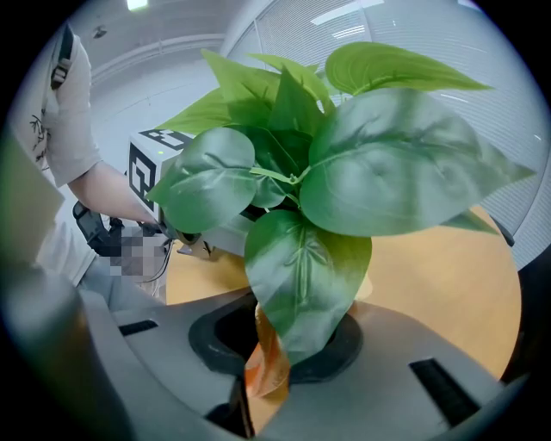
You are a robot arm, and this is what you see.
the surface at (177, 300) depth value ... 140 mm
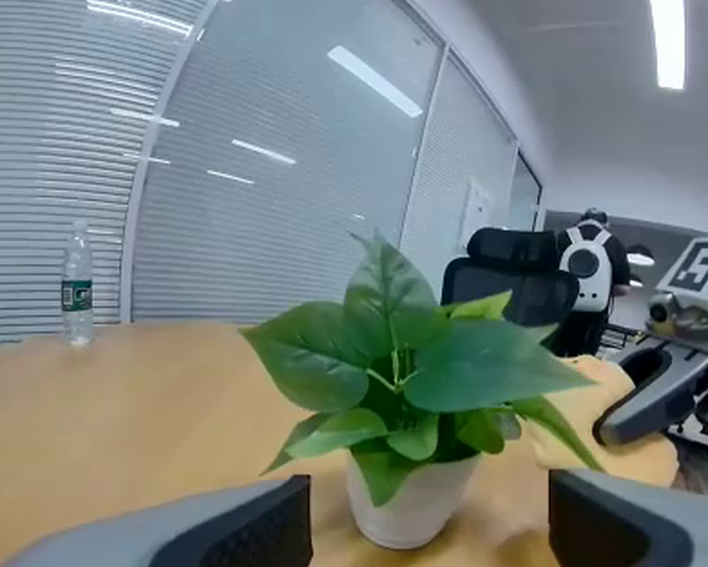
the blinds at pixel (216, 156) depth value ... 889 mm
